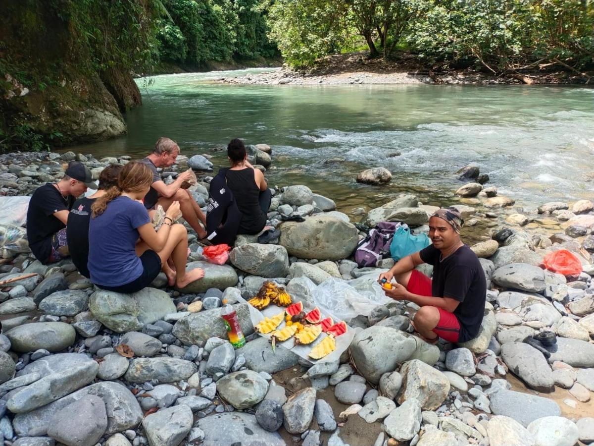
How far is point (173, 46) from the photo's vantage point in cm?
3888

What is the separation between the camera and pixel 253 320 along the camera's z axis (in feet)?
11.0

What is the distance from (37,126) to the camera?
9.54 metres

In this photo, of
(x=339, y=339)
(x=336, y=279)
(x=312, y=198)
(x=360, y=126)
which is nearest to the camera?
(x=339, y=339)

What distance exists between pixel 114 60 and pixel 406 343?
1302 cm

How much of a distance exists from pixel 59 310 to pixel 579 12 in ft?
86.0

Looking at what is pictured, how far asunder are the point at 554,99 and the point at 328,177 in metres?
14.2

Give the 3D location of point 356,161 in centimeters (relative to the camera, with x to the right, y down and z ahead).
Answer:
(136, -141, 958)

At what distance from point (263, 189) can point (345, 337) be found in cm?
244

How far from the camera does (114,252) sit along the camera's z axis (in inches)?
124

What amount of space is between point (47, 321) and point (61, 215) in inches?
47.9

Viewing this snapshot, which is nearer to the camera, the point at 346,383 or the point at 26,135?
the point at 346,383

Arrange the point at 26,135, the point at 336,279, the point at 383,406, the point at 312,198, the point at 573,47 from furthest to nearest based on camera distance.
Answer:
the point at 573,47
the point at 26,135
the point at 312,198
the point at 336,279
the point at 383,406

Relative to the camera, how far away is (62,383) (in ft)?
8.14

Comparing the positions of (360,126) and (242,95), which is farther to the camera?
(242,95)

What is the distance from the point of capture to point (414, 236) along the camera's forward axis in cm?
488

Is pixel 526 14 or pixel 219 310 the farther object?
pixel 526 14

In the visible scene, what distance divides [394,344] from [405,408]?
467mm

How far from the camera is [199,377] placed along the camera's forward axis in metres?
2.88

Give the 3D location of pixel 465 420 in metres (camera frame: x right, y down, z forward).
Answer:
(1.04, 1.22, 2.60)

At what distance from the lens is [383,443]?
7.97 feet

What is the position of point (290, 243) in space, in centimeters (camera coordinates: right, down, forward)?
(-7, 23, 482)

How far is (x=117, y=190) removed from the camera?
3.19 m
